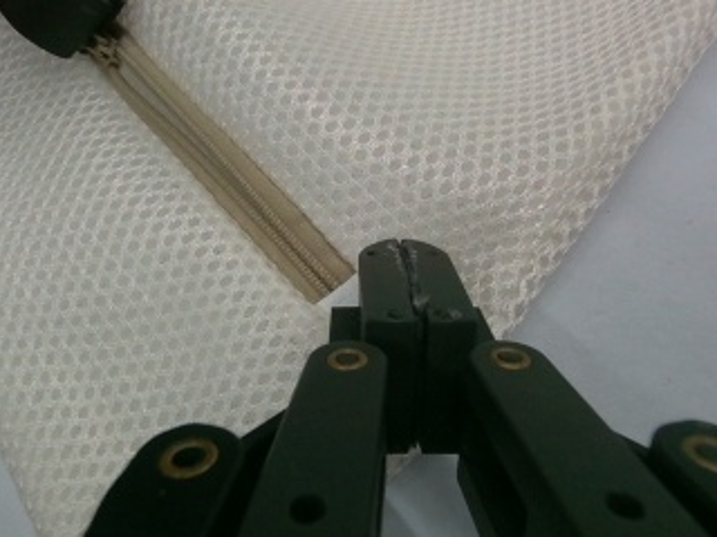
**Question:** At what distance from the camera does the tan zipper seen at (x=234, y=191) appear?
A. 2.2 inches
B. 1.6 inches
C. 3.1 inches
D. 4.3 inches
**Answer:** D. 4.3 inches

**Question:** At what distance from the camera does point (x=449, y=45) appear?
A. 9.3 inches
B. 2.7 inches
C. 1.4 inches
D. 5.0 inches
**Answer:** D. 5.0 inches

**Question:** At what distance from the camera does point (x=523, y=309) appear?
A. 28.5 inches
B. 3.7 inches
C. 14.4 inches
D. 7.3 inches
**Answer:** B. 3.7 inches

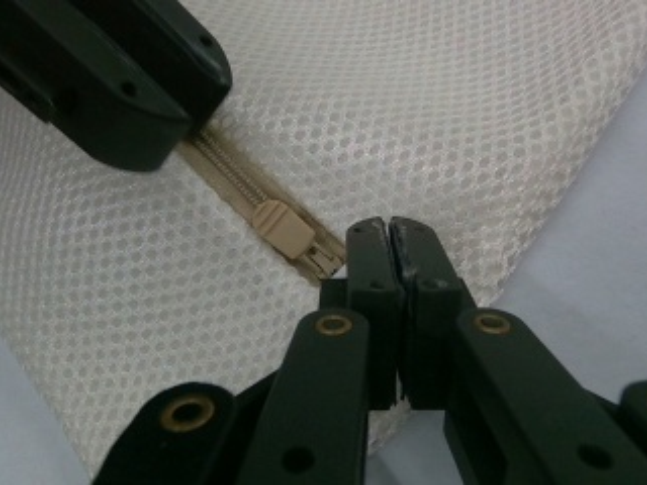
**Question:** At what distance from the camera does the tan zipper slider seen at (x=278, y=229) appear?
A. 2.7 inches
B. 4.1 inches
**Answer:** B. 4.1 inches

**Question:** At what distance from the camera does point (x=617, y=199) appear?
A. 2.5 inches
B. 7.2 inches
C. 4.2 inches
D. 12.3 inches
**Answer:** C. 4.2 inches

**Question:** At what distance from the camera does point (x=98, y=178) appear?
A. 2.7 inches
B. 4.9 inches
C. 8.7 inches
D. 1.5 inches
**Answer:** B. 4.9 inches

